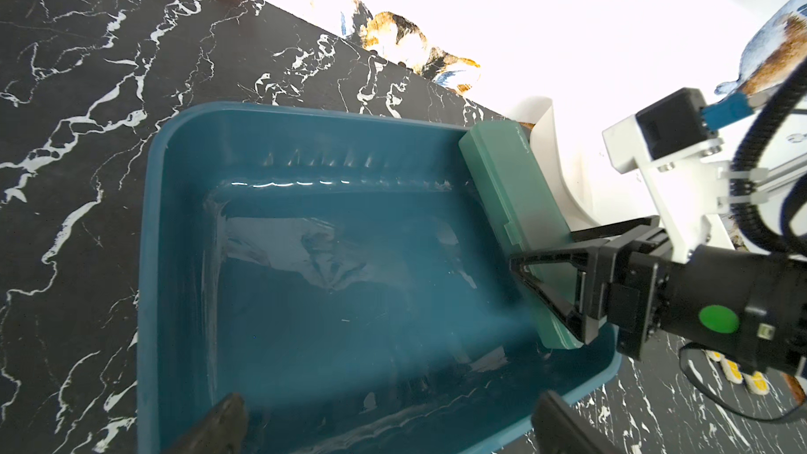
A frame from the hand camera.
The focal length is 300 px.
Distance from the jaw tips to the blue tub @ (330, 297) along the approach axis? (in m) Round it. Tell me briefly.
=> Still 0.14 m.
What's the lateral misalignment of the blue tub relative to the jaws? (in m) Round it. Answer in a sentence.
=> My estimate is 0.05 m to the left.
